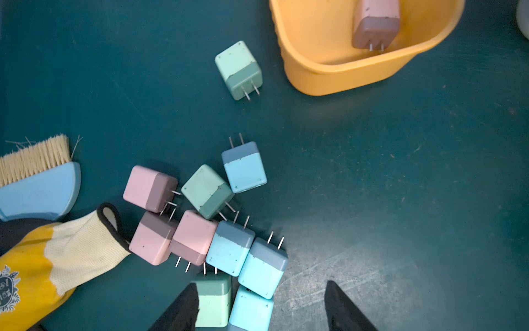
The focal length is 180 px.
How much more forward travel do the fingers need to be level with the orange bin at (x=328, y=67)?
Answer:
Estimated 11.9 cm.
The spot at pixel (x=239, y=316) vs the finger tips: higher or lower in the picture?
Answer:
The spot at pixel (x=239, y=316) is lower in the picture.
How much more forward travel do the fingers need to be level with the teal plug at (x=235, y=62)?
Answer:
Estimated 18.0 cm.
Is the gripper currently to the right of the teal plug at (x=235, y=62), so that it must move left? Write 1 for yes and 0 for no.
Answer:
1
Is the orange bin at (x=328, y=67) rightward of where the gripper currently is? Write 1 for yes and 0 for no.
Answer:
1
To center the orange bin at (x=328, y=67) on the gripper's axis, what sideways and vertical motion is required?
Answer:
The gripper should go 5.7 cm right and 9.4 cm up.
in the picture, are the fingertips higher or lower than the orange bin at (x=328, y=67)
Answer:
In the picture, the fingertips appear lower than the orange bin at (x=328, y=67).
